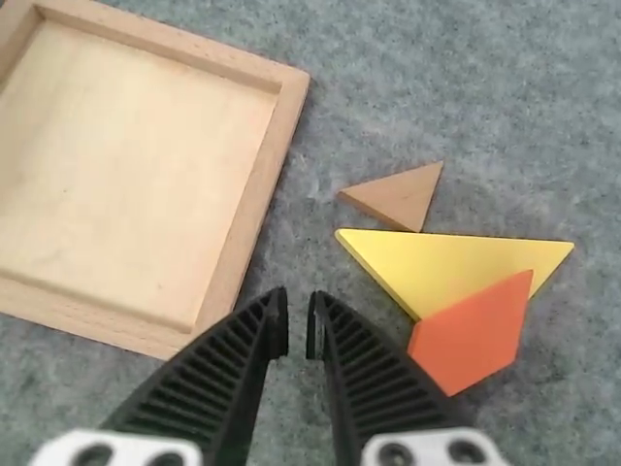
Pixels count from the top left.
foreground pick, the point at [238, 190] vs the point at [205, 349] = point at [205, 349]
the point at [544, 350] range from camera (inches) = 7
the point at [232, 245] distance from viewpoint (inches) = 6
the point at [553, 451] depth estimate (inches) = 6
